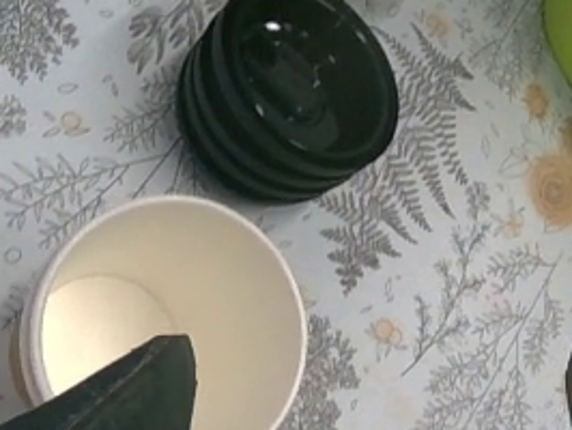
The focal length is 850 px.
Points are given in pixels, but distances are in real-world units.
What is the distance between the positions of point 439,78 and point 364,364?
0.17 m

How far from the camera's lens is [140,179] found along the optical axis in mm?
380

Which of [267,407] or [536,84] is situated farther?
[536,84]

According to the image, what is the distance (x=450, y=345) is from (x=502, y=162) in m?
0.11

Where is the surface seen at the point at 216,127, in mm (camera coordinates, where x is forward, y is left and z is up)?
(349, 27, 35)

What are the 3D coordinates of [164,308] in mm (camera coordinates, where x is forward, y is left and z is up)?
(338, 47, -37)

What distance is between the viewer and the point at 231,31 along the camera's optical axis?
34.0cm

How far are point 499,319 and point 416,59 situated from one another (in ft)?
0.50

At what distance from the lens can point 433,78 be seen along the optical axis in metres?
0.47

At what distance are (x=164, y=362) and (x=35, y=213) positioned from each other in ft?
0.77

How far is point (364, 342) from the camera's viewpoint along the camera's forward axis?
0.41 metres

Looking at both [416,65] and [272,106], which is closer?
[272,106]

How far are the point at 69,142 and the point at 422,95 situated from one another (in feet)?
0.63

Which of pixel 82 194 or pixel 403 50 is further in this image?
pixel 403 50

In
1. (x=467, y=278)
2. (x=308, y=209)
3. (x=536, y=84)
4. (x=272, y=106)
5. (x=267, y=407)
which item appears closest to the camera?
(x=267, y=407)

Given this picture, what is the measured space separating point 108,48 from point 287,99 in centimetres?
8.3

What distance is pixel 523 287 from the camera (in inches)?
18.49

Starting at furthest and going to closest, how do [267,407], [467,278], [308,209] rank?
[467,278] > [308,209] > [267,407]

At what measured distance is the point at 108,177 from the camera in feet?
1.22

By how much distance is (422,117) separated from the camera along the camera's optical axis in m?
0.46

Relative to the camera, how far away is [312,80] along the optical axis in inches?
14.83

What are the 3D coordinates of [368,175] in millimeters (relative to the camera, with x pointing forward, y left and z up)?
(435, -43, 20)

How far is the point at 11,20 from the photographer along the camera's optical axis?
36.7cm
